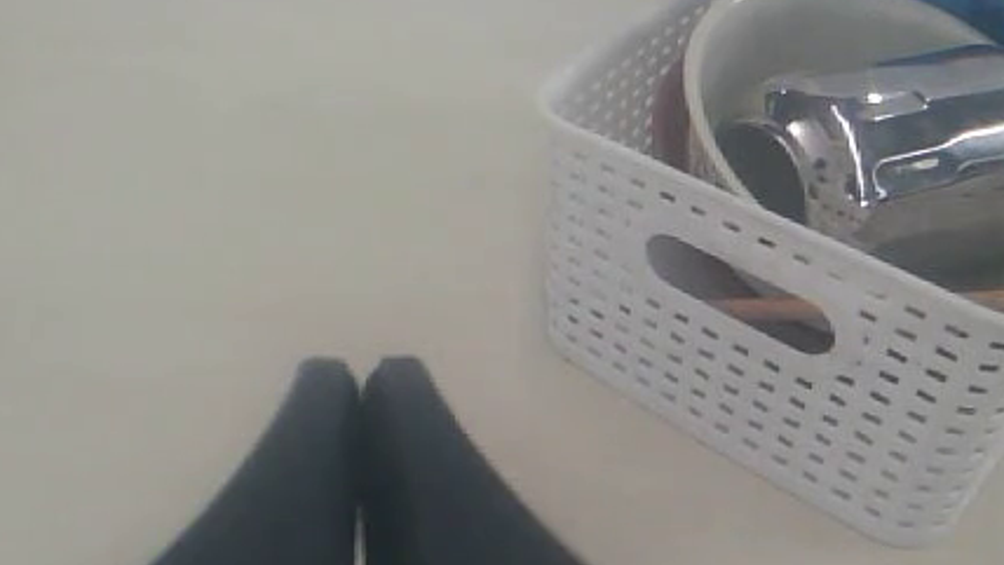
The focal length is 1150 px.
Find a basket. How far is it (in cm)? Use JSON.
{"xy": [880, 420], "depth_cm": 29.8}
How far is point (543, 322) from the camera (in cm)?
41.2
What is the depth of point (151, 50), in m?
0.59
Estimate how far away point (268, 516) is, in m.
0.08
